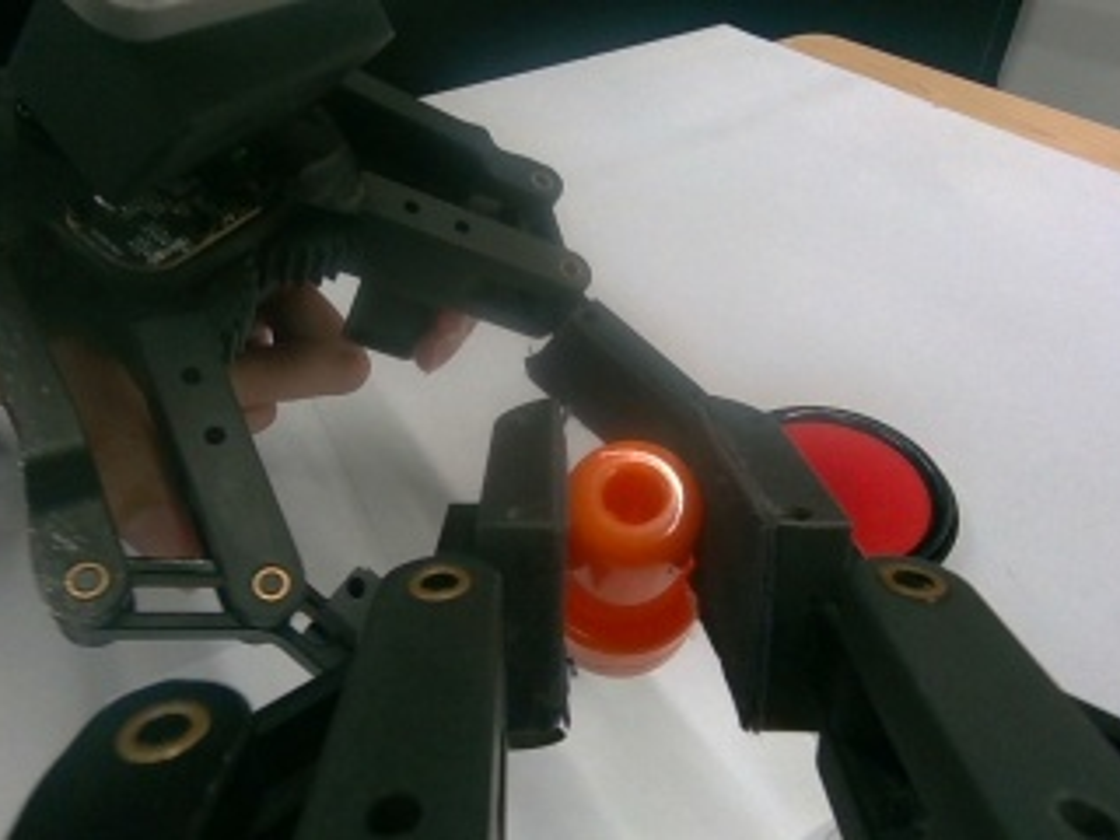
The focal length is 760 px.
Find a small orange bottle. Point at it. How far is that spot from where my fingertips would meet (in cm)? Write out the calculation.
Where the fingertips would meet: at (622, 463), depth ≈ 11.2 cm
Small orange bottle: at (631, 488), depth ≈ 9.5 cm
Forward = object depth − fingertip depth = 9.5 − 11.2 = -1.7 cm
Right of the fingertips ≈ 0.0 cm
Down from the fingertips ≈ 0.2 cm
Straight-line distance = √(forward² + right² + down²) = √((-1.7)² + 0.0² + 0.2²) = 1.7 cm
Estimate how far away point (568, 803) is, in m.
0.168
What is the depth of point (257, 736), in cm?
6.0
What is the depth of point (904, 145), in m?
0.404
